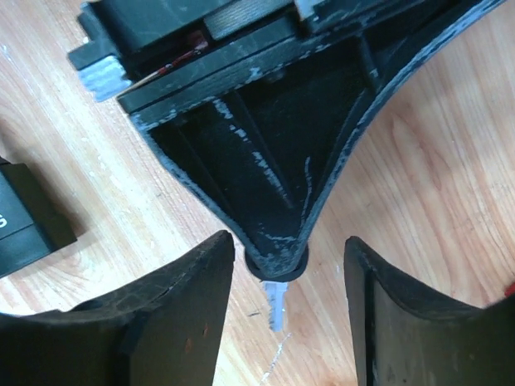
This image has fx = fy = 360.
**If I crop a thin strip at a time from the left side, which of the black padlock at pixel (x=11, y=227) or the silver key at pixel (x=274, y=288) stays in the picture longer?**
the silver key

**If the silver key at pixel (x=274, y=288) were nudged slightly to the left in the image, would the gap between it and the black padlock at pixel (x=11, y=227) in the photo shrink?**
yes

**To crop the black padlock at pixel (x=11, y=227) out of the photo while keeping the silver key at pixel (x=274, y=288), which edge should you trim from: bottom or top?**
top

